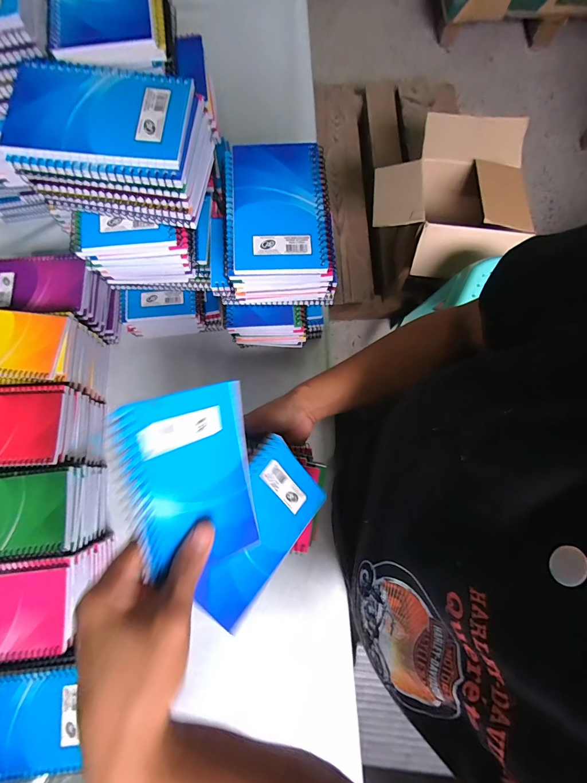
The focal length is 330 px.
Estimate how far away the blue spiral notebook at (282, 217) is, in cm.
29.4
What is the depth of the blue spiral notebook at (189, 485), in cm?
22.4
